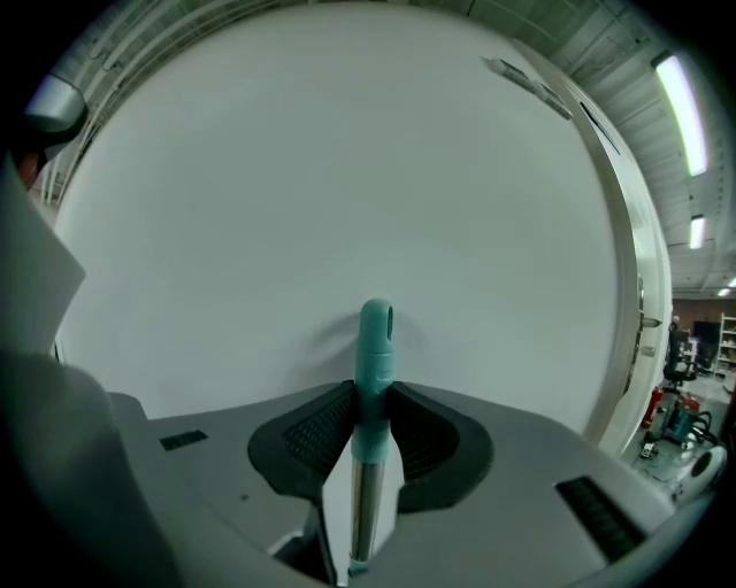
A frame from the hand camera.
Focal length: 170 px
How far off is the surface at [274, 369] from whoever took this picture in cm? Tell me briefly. 11.0 centimetres from the camera.
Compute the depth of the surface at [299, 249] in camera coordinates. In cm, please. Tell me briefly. That's 11.5 centimetres.
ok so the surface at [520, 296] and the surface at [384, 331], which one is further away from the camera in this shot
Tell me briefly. The surface at [520, 296], by depth.
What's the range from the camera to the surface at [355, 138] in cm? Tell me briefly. Around 12.2 centimetres.
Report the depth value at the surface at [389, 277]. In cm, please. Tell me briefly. Around 12.0 centimetres.
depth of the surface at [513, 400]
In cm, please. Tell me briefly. I'd say 12.9 centimetres.
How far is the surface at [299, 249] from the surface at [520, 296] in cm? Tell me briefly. The distance is about 19.0 centimetres.
